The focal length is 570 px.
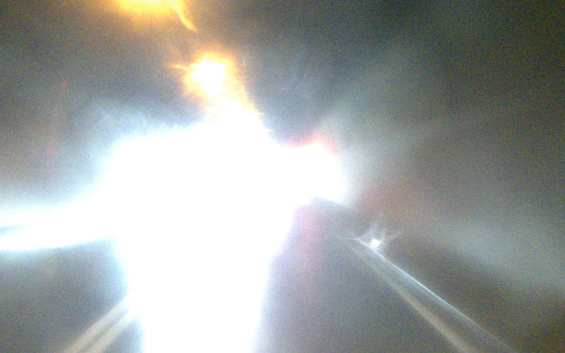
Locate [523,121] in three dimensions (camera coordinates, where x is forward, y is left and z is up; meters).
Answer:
(8.13, -3.47, 0.76)

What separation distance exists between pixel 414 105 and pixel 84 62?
390 inches

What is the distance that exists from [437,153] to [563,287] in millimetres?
6075

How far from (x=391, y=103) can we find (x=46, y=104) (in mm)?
10213

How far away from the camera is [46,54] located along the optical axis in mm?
15674

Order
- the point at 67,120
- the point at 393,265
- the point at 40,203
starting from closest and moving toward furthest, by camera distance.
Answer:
the point at 393,265, the point at 40,203, the point at 67,120

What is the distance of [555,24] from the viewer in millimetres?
6761

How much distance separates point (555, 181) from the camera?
23.2ft

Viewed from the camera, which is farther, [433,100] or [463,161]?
[433,100]

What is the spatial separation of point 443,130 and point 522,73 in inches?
147

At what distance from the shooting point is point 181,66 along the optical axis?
20350 mm

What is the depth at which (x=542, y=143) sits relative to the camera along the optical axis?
748 cm

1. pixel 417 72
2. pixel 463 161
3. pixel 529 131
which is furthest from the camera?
pixel 417 72

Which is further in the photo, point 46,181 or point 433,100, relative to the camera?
point 46,181

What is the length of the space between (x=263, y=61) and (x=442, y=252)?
470 inches

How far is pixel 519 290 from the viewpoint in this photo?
7121 millimetres

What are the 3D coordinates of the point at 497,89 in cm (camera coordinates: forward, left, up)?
(884, -336, 130)

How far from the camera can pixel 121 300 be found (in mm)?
6945

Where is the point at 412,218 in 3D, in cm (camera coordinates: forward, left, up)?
(1403, -324, -100)

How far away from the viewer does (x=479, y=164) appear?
965cm

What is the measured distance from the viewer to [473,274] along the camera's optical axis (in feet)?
26.5

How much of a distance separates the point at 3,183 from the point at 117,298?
9.35 metres

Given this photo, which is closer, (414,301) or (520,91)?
(414,301)
